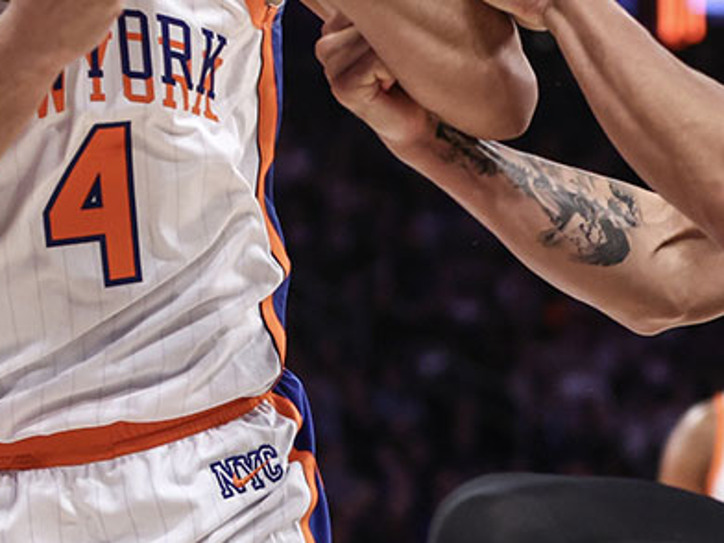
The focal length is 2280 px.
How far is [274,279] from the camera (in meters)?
3.41

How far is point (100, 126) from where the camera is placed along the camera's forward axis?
3.21 meters

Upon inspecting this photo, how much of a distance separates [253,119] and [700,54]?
17.9 meters

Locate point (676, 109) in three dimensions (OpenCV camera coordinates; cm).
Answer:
(41, -21, 293)

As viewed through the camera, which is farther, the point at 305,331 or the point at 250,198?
the point at 305,331

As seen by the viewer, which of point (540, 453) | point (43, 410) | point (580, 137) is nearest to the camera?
point (43, 410)

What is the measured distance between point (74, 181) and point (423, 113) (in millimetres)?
645

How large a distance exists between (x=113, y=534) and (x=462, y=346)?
15.1 m

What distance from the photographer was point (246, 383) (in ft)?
10.9

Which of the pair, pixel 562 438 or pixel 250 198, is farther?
pixel 562 438

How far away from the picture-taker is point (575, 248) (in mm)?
3561

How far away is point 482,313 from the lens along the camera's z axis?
1870 cm

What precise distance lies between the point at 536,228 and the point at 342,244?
15.2 metres

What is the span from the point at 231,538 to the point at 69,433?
272 mm

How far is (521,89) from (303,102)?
17.6 m

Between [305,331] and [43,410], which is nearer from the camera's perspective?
[43,410]

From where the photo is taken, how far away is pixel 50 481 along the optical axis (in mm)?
3202

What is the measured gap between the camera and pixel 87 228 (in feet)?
10.5

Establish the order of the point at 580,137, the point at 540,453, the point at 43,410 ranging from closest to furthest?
the point at 43,410, the point at 540,453, the point at 580,137

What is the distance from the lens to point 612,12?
121 inches

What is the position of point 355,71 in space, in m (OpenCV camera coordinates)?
(-0.01, -0.31, 3.52)

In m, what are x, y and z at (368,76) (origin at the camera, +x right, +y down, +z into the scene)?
(0.01, -0.30, 3.51)

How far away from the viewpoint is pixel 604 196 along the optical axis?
3634mm
